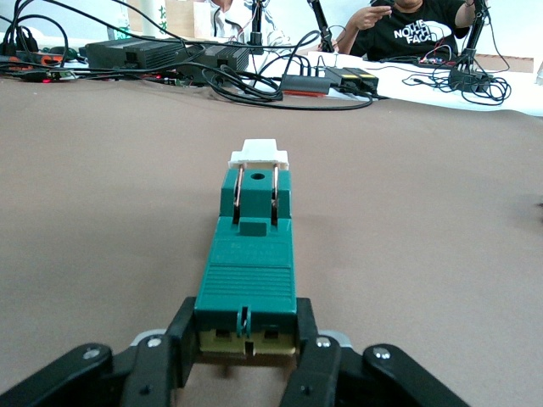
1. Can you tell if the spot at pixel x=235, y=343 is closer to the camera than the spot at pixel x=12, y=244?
yes
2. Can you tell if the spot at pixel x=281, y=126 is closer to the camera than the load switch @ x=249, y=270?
no
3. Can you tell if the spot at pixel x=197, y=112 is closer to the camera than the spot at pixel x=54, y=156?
no
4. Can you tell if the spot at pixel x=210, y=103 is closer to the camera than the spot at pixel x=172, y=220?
no
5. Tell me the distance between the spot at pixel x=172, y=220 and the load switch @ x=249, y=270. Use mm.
108 millimeters
